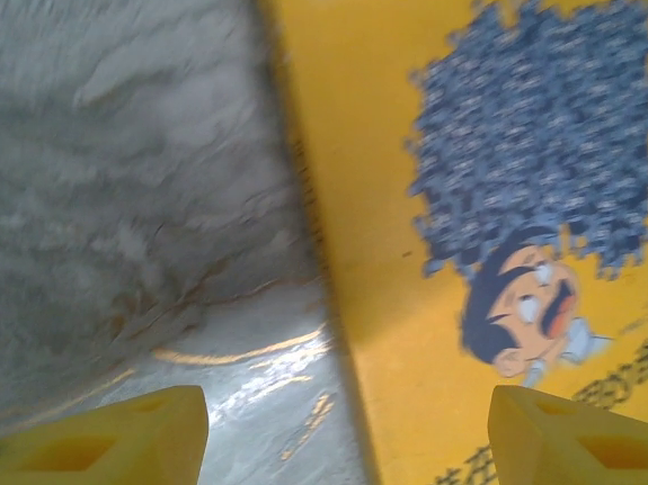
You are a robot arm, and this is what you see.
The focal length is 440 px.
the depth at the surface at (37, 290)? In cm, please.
10.0 cm.

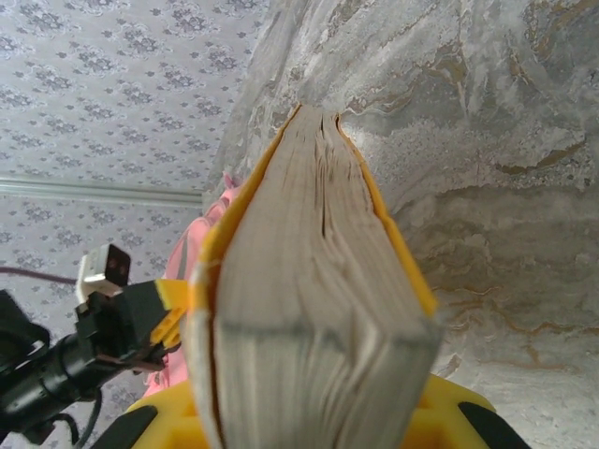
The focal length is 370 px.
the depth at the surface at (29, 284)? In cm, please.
74.4 cm.

